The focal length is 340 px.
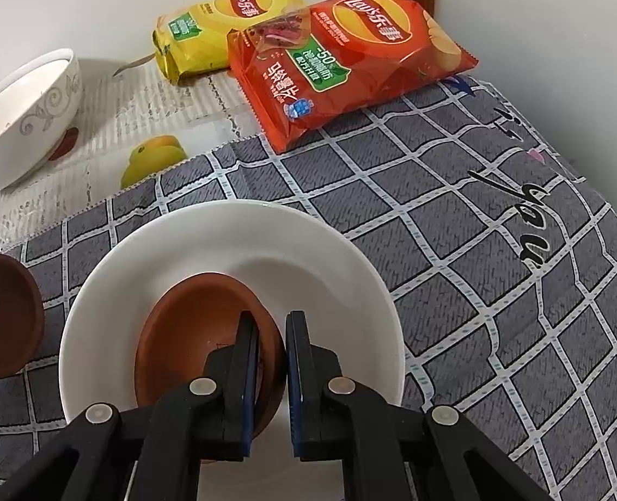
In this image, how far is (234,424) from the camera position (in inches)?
2.67

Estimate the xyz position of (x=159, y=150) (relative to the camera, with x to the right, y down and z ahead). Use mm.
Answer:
(-108, -73, 221)

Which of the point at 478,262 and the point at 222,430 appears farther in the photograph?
the point at 478,262

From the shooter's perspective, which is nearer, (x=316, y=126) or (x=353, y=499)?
(x=353, y=499)

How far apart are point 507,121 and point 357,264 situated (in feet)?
0.745

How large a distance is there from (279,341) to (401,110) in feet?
0.695

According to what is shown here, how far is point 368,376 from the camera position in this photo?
105 mm

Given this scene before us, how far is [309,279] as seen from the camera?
13.0cm

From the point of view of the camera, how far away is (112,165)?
0.218 metres

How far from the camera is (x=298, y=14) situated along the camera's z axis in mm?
207

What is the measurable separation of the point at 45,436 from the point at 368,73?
308 mm

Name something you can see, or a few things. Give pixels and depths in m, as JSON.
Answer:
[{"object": "white bowl", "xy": [222, 246], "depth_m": 0.135}]

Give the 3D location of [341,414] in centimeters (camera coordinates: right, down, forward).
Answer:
(0.9, 3.9, 7.3)

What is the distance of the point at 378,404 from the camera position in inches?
2.85

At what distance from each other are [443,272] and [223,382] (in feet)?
0.410

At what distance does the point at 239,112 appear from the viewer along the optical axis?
0.795ft

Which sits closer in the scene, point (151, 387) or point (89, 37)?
point (151, 387)

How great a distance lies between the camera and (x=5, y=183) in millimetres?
202
